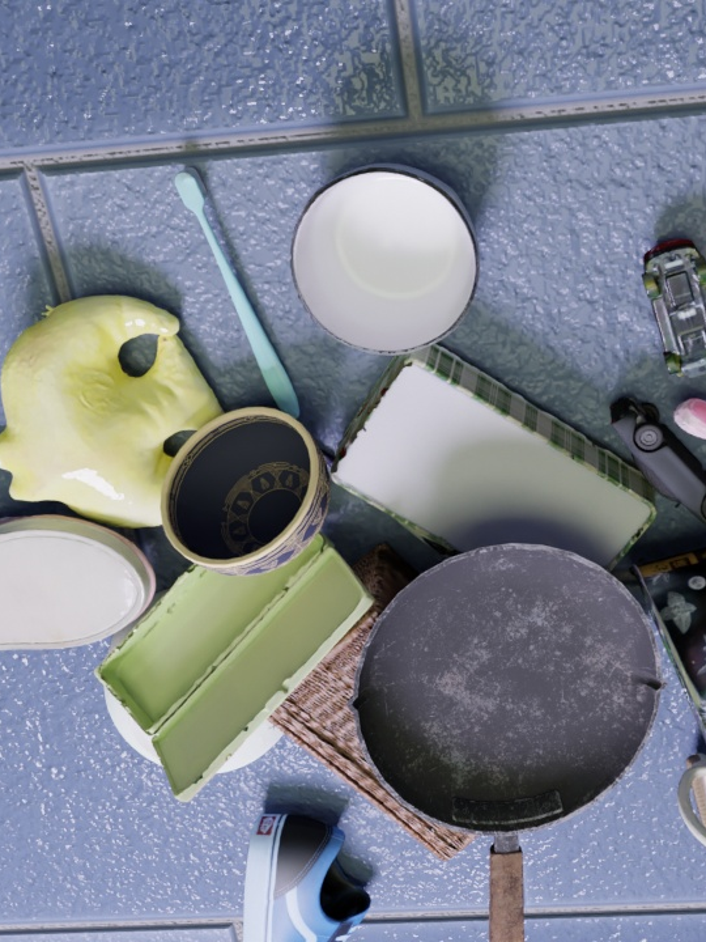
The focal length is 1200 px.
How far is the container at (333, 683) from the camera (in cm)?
86.7
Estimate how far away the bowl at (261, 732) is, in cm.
90.3
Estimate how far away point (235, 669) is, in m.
0.803
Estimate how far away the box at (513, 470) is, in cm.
82.0
